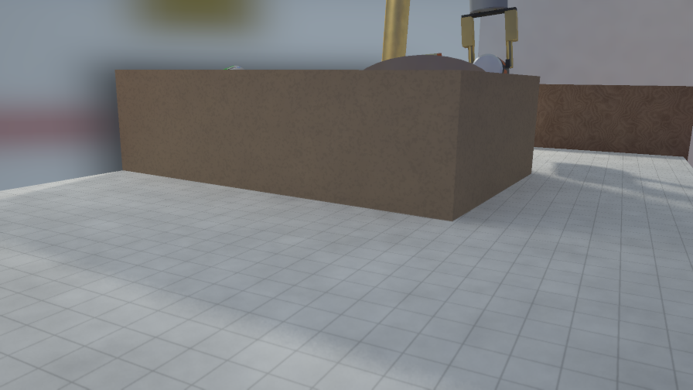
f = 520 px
Between the spot at x=291, y=87 and the spot at x=100, y=289, the one more in the foreground is the spot at x=100, y=289.
Between the spot at x=337, y=143 and the spot at x=403, y=42, the one more in the foreground is the spot at x=337, y=143.
Between the spot at x=531, y=152 and the spot at x=542, y=156, the one more in the foreground is the spot at x=531, y=152.
The spot at x=370, y=152 has a depth from the camera of 64.3 centimeters.
The spot at x=291, y=87 lies at a distance from the spot at x=403, y=42 of about 74.4 centimeters.
